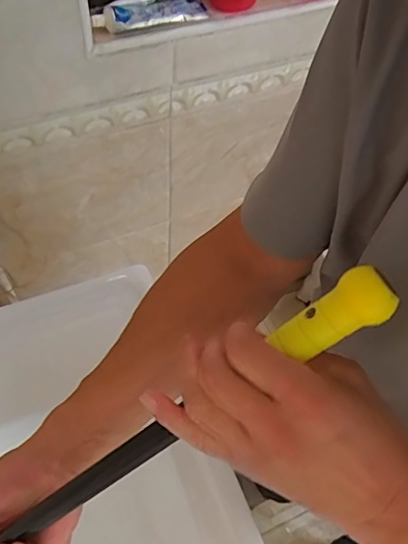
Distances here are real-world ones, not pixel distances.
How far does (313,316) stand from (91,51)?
57.5 cm

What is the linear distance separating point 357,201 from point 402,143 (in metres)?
0.054

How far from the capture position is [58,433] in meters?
0.403

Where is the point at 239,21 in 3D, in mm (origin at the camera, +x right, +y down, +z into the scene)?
(57, -402, 731)

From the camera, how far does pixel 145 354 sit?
15.72 inches

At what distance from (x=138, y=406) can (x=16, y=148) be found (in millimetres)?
517

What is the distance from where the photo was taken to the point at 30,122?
712 mm

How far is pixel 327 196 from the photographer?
1.028ft

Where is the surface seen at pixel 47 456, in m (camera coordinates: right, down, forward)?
(-0.130, 0.152, 0.397)

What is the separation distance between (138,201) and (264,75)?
35.3cm

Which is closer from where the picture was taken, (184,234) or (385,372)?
(385,372)

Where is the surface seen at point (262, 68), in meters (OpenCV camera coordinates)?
(0.106, -0.365, 0.827)

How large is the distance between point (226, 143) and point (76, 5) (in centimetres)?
41.3

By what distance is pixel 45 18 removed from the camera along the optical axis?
599mm

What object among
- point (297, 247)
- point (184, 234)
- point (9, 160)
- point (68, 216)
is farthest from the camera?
point (184, 234)

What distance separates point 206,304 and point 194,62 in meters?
0.513

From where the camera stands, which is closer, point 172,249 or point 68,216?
point 68,216

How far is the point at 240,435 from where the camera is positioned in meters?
0.272

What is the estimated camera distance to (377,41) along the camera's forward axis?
23.5 cm

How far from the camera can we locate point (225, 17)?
2.361ft

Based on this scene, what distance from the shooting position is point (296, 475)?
272 millimetres

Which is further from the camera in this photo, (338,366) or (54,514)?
(54,514)

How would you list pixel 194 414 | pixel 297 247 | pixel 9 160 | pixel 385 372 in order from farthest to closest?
1. pixel 9 160
2. pixel 297 247
3. pixel 385 372
4. pixel 194 414
